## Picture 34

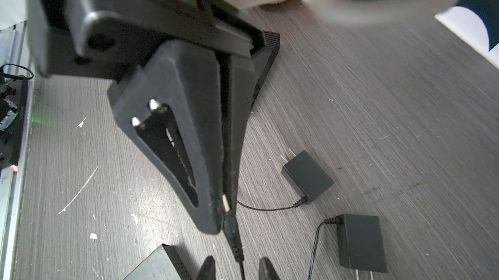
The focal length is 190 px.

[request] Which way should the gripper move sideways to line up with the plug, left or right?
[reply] right
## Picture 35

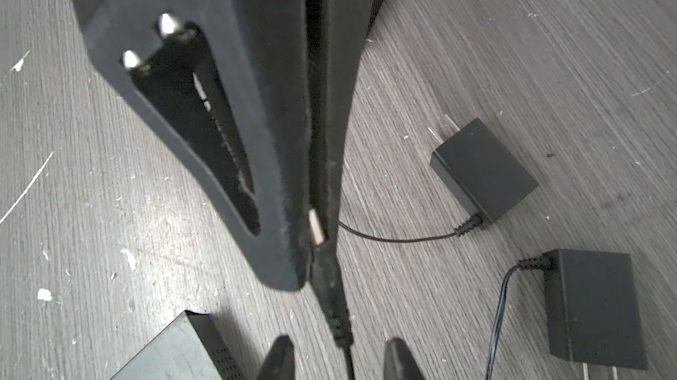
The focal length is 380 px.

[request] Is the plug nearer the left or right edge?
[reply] right
